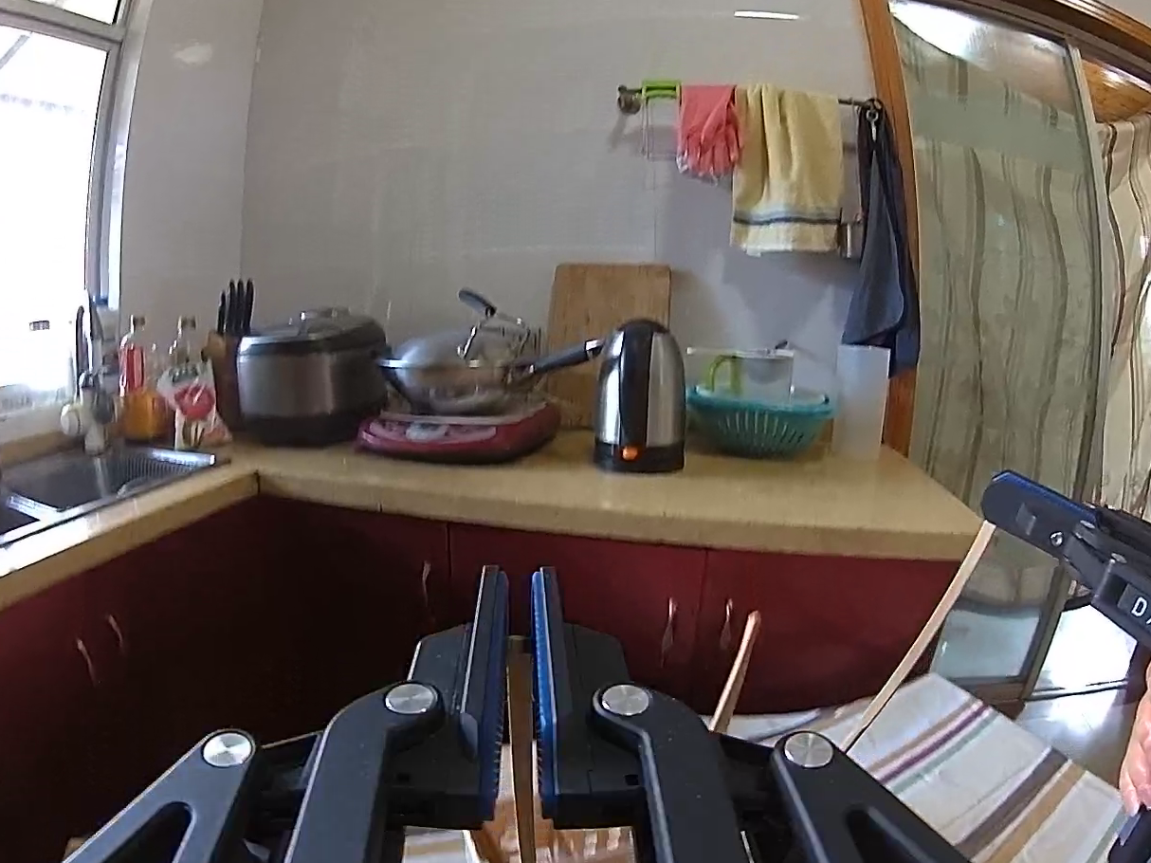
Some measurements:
Query: Tell me how far it is between the kettle near (639, 396) and the basket near (744, 426).
Result: about 238 mm
Query: What's your best estimate of how long the kettle is?
Result: about 234 mm
